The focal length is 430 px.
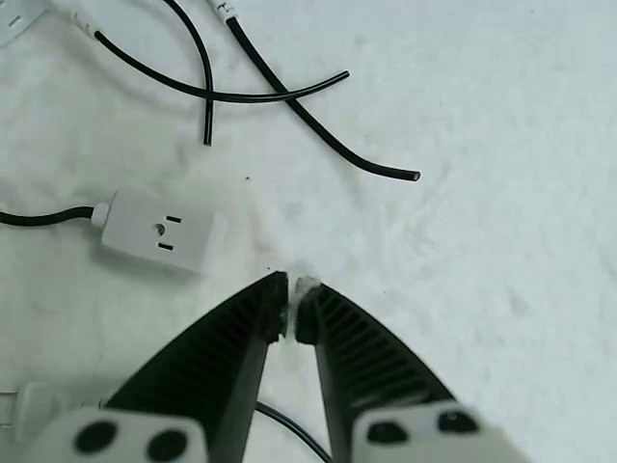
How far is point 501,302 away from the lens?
0.670ft

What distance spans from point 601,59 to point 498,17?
0.057 metres

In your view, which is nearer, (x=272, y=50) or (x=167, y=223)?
(x=167, y=223)

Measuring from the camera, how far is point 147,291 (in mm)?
199

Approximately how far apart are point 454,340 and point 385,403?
0.415ft

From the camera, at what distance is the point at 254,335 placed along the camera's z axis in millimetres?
110

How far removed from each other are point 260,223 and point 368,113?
7.6 cm

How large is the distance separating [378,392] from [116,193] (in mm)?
145

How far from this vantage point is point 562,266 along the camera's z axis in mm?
208

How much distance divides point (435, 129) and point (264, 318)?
141 mm

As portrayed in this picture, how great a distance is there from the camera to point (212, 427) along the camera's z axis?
77mm

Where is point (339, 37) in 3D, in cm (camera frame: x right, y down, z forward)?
(1.1, -9.7, 21.8)

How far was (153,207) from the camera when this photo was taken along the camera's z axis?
184 mm

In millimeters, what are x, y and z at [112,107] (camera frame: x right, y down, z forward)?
(-98, -60, 209)

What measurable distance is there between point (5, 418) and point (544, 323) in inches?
9.69

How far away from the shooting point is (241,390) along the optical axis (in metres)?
0.095

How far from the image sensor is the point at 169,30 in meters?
0.215

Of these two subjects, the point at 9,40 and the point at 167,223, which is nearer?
the point at 167,223

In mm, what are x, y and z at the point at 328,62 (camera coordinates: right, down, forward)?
(6, -84, 216)

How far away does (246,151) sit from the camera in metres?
0.209

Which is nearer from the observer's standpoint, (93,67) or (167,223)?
(167,223)
